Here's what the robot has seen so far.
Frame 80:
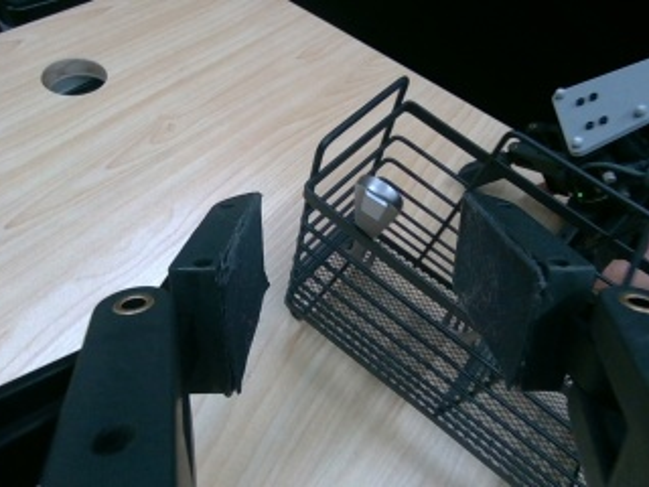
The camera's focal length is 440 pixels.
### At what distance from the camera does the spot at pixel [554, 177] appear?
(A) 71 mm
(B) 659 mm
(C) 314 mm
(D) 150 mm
(C) 314 mm

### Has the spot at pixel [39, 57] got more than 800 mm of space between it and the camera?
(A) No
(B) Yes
(A) No

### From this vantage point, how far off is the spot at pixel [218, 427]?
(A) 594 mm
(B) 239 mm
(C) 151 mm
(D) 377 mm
(B) 239 mm

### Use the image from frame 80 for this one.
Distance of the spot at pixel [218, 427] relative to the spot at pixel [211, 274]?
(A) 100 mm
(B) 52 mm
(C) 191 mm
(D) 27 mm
(C) 191 mm

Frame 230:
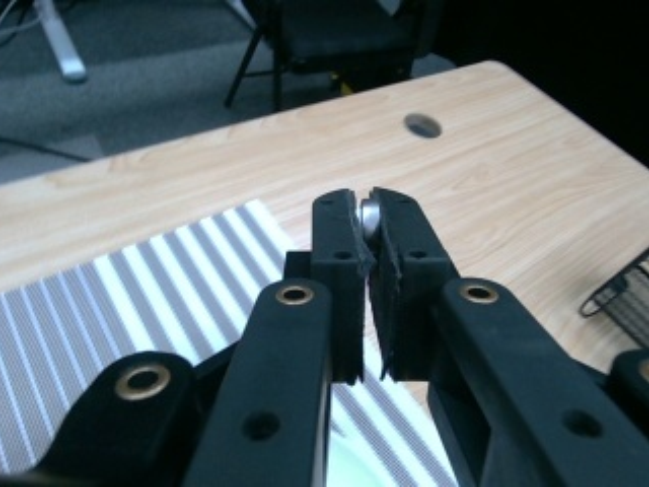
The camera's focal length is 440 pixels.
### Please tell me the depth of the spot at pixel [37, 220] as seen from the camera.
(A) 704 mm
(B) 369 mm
(B) 369 mm

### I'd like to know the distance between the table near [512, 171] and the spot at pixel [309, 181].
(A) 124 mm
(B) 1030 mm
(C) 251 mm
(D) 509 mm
(C) 251 mm

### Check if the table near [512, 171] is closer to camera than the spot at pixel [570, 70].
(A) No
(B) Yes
(B) Yes

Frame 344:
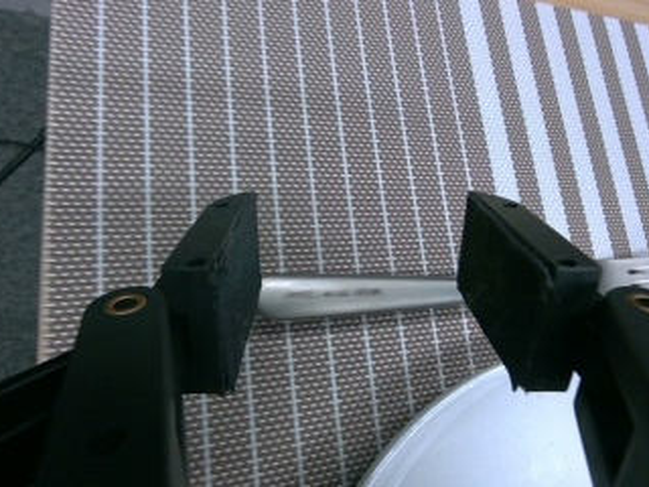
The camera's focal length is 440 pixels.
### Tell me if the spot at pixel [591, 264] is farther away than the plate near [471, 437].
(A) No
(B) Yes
(A) No

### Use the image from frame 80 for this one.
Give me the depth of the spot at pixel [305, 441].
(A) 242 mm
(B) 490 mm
(A) 242 mm

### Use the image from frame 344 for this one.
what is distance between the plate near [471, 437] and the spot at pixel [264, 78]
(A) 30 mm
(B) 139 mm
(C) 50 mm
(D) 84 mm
(B) 139 mm

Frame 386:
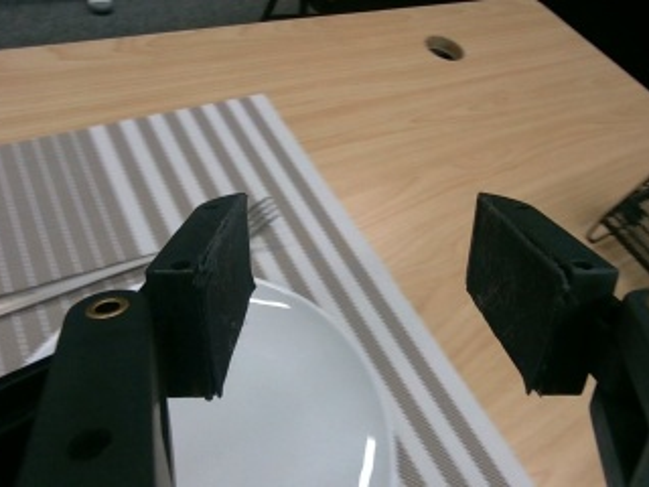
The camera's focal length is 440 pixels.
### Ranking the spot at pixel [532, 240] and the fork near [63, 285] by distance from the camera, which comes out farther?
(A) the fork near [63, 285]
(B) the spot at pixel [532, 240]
(A) the fork near [63, 285]

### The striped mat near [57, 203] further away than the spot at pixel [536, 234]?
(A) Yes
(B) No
(A) Yes

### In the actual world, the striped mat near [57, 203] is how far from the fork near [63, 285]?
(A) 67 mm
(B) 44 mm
(A) 67 mm

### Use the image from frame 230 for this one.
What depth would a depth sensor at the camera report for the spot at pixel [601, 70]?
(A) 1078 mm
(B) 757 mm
(A) 1078 mm

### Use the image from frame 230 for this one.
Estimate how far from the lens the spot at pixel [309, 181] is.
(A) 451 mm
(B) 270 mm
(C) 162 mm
(A) 451 mm

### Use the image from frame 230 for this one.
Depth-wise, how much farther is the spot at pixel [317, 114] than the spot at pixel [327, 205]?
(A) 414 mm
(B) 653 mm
(A) 414 mm

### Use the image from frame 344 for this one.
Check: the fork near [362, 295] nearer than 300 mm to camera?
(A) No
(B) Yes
(B) Yes

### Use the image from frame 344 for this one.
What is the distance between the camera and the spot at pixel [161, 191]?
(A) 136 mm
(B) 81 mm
(A) 136 mm

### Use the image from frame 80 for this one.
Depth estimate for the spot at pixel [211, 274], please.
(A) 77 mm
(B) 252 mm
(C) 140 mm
(A) 77 mm

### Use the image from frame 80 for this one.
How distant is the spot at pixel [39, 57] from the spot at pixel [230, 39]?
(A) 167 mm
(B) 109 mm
(A) 167 mm

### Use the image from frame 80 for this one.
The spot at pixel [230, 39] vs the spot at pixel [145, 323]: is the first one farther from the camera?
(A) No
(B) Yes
(B) Yes

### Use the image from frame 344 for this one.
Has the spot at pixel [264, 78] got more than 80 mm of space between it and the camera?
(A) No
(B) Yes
(B) Yes

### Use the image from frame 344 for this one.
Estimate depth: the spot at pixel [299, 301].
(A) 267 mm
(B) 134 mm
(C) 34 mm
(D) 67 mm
(B) 134 mm

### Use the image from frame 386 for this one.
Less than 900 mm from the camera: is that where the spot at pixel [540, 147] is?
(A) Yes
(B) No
(A) Yes

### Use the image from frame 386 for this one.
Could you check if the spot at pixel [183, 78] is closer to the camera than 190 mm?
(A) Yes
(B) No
(B) No

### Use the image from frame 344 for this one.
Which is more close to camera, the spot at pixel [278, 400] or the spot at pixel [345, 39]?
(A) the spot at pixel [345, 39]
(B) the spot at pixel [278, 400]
(B) the spot at pixel [278, 400]

